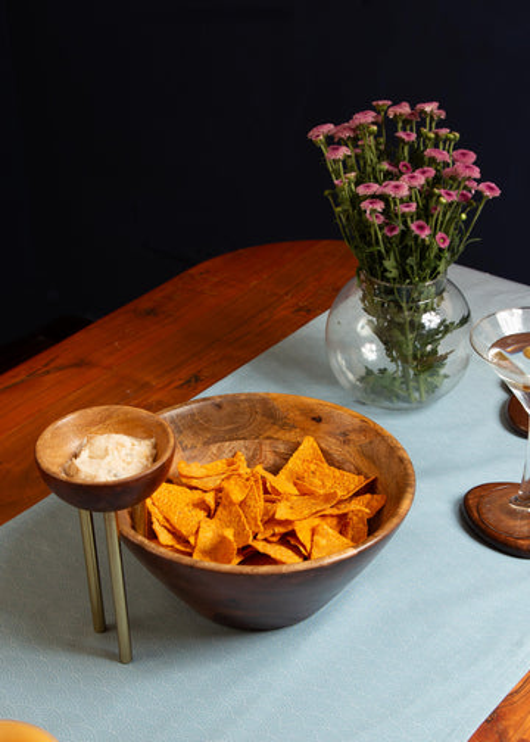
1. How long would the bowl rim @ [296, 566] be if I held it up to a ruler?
0.9 feet
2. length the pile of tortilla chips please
0.8 feet
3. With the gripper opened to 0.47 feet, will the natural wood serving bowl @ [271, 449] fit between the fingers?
no
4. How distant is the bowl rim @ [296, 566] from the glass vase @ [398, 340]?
1.6 feet
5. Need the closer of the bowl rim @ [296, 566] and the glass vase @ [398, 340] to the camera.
the bowl rim
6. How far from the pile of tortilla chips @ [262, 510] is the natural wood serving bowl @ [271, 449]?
0.5 feet
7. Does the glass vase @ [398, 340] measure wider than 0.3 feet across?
yes
